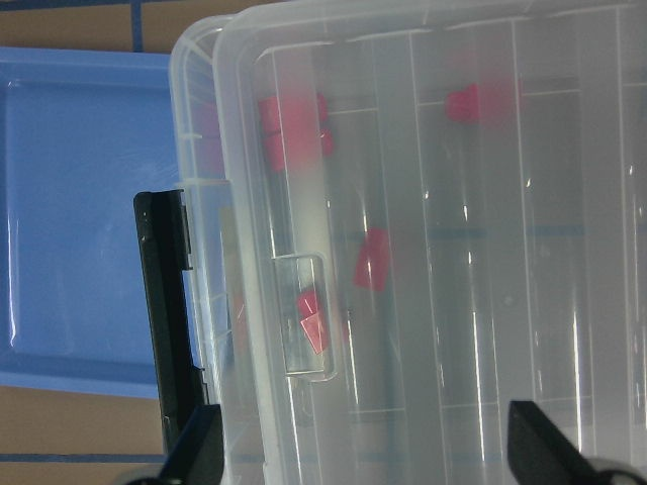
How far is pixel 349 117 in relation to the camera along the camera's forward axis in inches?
17.75

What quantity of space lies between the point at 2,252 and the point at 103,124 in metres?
0.170

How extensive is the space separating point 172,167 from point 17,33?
0.662ft

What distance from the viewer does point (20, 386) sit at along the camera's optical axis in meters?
0.477

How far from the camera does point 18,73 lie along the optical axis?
0.454 metres

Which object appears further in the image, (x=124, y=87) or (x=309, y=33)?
(x=124, y=87)

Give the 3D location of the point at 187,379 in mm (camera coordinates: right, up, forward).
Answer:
(-93, -91, 315)

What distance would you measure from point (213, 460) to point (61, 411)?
46.2cm

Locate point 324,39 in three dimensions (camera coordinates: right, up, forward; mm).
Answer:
(-1, 137, 313)

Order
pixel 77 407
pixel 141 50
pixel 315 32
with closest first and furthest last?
pixel 315 32, pixel 141 50, pixel 77 407

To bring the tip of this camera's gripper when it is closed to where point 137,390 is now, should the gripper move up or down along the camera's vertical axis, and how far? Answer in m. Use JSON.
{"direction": "down", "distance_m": 0.091}

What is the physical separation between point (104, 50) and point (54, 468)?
1.471 ft

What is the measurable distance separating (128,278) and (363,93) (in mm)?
300

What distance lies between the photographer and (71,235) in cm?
48.2

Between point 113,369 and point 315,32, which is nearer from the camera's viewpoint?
point 315,32

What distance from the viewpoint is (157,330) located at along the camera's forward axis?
12.00 inches

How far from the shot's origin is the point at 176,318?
0.310 m

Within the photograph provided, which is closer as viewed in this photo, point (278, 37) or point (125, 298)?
point (278, 37)

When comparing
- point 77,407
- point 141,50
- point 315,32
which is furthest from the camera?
point 77,407

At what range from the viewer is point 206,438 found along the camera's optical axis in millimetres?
127

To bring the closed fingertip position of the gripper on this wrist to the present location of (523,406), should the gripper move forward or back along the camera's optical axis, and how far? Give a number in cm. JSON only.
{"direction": "back", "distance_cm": 2.4}

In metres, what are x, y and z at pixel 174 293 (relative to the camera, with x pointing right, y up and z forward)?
(-0.100, -0.032, 0.309)

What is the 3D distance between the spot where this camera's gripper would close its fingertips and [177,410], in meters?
0.194

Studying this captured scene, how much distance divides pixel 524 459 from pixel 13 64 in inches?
20.67

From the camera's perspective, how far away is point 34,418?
507 mm

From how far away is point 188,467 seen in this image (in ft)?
0.367

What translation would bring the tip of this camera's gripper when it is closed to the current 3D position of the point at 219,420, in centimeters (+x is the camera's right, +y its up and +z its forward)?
(-4.5, 0.4, -1.8)
